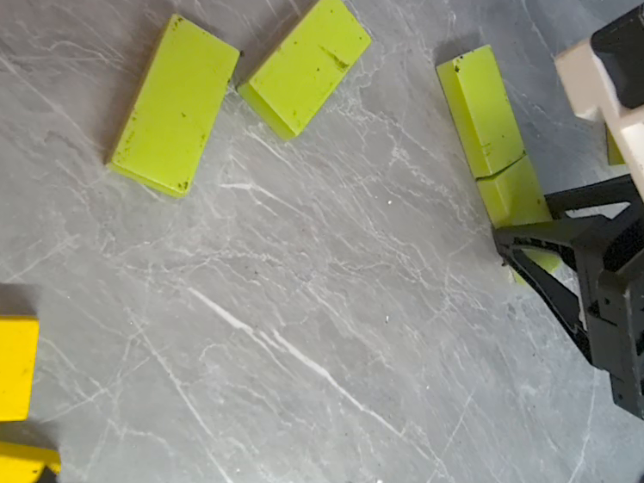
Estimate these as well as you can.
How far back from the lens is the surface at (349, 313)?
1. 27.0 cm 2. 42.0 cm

1

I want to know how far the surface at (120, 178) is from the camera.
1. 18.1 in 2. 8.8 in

2

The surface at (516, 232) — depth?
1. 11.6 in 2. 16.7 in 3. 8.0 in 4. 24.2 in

1

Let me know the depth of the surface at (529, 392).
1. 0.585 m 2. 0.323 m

2

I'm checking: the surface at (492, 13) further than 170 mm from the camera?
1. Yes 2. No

1

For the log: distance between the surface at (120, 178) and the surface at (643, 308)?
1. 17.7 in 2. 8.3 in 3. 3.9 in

2

